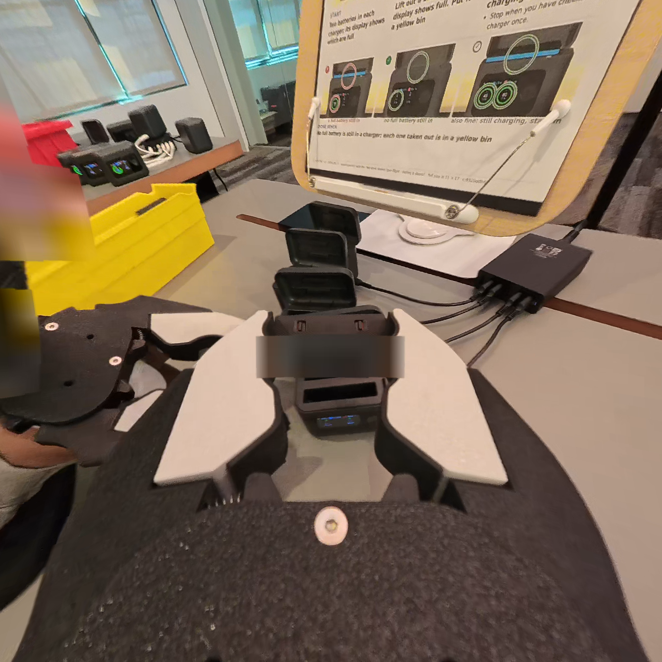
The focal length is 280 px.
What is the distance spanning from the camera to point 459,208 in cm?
24.3

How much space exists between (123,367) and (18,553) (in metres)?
0.174

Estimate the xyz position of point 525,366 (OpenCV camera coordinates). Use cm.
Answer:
(17.5, 3.2, 25.0)

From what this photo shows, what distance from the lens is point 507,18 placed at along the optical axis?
204 millimetres

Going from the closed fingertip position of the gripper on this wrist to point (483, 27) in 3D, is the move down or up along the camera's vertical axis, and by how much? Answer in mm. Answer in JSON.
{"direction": "up", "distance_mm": 226}

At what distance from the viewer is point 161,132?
2.370 ft

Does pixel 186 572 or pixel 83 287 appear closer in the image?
pixel 186 572

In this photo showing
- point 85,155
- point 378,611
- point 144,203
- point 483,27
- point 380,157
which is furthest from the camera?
point 85,155

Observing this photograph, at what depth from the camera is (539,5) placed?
0.627ft

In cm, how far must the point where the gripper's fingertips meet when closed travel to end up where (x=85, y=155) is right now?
71.9

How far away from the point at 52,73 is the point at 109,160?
3563 mm

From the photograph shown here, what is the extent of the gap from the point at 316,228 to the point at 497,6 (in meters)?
0.246

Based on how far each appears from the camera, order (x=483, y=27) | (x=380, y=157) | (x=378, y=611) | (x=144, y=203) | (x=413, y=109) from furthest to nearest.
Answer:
1. (x=144, y=203)
2. (x=380, y=157)
3. (x=413, y=109)
4. (x=483, y=27)
5. (x=378, y=611)

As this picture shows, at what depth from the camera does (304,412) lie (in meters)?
0.202

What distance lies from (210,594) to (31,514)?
0.302m

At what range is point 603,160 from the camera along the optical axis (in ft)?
6.379

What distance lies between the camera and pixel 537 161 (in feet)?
0.692

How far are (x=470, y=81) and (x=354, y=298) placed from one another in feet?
0.657

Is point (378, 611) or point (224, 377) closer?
point (378, 611)

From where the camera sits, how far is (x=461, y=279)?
0.345 m

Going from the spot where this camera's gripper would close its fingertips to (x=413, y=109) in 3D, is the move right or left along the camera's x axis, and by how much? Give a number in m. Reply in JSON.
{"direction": "right", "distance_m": 0.078}

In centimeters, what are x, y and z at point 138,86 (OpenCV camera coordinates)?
(-208.6, -264.5, 300.3)

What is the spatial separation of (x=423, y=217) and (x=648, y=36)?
16.2cm

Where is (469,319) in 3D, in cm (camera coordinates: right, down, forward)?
(14.9, -1.3, 29.9)

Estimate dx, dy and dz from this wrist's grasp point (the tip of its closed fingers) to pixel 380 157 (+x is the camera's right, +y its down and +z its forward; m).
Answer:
(0.053, -0.176, 0.152)

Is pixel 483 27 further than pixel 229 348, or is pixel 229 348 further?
pixel 483 27

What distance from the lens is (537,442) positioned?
0.068 m
